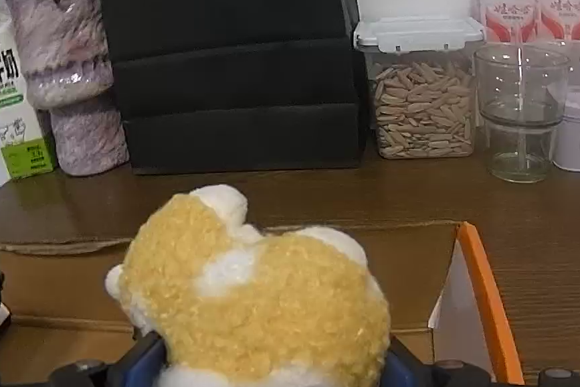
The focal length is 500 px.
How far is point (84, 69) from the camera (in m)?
0.52
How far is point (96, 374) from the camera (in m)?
0.10
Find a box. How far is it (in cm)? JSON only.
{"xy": [21, 134], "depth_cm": 60.2}
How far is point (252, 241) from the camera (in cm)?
13.0
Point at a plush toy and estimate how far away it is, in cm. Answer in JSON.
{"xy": [274, 327], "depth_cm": 10.9}
